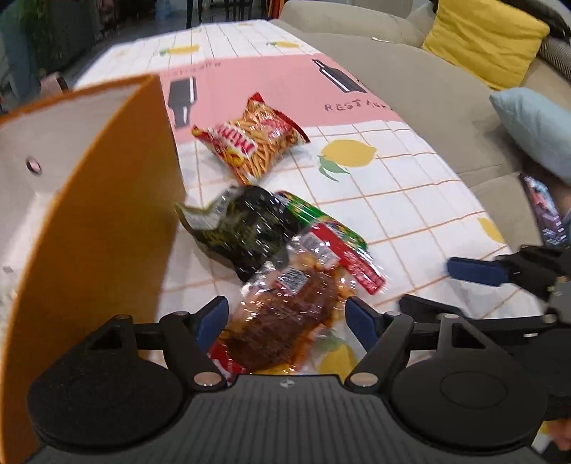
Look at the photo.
1. The point at (230, 45): less than 17 centimetres from camera? (Y/N)
N
2. For the point at (169, 76) and the point at (230, 348), whose distance to the camera is larger?
point at (169, 76)
3. What depth would a depth sensor at the camera report for the point at (405, 412), in cm? Digits only.
4.6
4. How far away does the point at (324, 368) sit from the point where this was shot, in cm? Digits only.
13.8
5. how far away is the point at (369, 374) from the camera in this shot
Use cm. Digits only.
6.3
